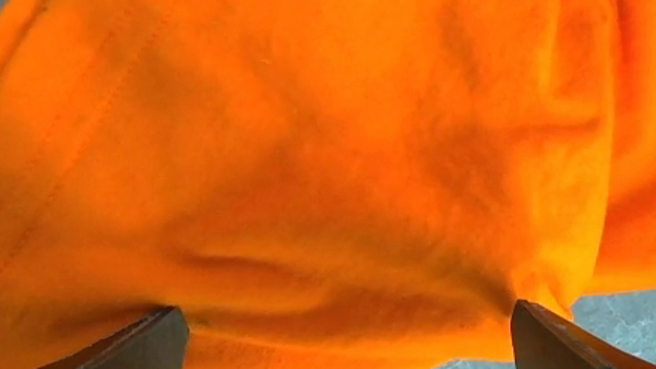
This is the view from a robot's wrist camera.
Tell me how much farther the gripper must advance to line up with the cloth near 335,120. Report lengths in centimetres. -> Approximately 4.0 centimetres.
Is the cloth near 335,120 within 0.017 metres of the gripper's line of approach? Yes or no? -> no
